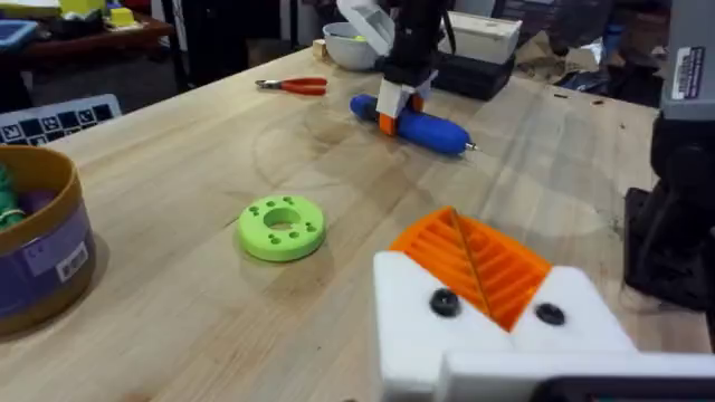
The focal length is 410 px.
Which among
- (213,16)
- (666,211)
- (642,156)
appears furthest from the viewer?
(213,16)

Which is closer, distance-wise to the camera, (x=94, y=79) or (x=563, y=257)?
(x=563, y=257)

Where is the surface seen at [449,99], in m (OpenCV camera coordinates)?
(0.182, -0.201, 0.778)

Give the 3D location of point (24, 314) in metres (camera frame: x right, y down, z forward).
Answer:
(-0.247, 0.081, 0.304)

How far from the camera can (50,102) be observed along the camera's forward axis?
2.743 m

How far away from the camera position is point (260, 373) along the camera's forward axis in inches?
11.97

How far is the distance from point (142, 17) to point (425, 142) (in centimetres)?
144.3

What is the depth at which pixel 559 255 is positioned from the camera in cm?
43.5

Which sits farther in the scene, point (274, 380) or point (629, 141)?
point (629, 141)

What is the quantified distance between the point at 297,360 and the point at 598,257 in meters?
0.335

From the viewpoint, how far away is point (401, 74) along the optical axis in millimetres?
552

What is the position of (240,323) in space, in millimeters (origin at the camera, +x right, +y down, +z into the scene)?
(-94, 98, 339)

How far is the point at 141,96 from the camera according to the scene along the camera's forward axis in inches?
114.35

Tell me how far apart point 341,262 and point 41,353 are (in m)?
0.248

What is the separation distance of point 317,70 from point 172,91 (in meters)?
2.558

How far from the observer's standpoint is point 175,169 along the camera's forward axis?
1.709ft

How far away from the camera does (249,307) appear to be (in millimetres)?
352

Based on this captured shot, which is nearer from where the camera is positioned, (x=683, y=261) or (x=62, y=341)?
(x=62, y=341)

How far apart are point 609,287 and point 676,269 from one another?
0.241 feet

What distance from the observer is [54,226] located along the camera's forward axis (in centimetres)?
29.4

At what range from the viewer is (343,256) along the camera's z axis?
16.19 inches

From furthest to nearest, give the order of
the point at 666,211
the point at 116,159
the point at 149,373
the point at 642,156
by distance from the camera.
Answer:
the point at 642,156 > the point at 116,159 > the point at 666,211 > the point at 149,373

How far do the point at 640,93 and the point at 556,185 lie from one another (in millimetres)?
1373
